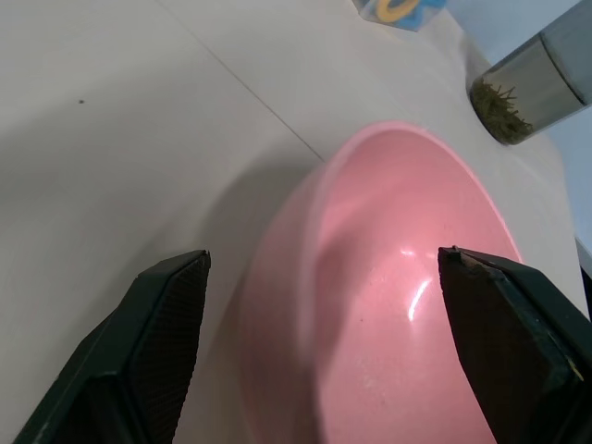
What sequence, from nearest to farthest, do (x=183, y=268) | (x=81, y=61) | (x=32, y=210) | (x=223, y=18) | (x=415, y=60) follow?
(x=183, y=268) → (x=32, y=210) → (x=81, y=61) → (x=223, y=18) → (x=415, y=60)

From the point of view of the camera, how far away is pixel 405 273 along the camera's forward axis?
17.6cm

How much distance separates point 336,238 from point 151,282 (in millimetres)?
98

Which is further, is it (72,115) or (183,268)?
(72,115)

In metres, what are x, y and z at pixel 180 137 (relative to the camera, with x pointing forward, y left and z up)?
(0.149, 0.045, 0.034)

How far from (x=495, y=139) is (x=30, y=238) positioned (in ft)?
1.474

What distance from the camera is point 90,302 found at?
0.105m

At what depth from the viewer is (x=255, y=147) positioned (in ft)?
0.568

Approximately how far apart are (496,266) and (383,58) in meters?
0.290

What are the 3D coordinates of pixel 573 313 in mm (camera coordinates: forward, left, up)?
(64, -50, -16)

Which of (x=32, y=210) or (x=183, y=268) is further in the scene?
(x=32, y=210)

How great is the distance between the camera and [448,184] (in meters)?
0.166

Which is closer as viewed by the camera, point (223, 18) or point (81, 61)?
point (81, 61)

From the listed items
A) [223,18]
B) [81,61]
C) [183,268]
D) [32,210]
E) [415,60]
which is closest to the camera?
[183,268]

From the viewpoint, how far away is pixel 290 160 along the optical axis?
184 mm

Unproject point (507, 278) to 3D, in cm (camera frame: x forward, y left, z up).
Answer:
(7.3, -4.4, -1.2)

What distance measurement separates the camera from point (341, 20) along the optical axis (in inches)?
11.70

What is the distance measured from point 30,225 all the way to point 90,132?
0.040 meters

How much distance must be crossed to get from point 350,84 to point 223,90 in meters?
0.117

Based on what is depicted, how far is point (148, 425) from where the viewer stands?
0.063m

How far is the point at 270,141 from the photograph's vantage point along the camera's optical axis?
0.596 ft

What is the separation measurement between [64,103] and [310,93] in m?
0.138

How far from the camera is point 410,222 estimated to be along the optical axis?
0.577 ft
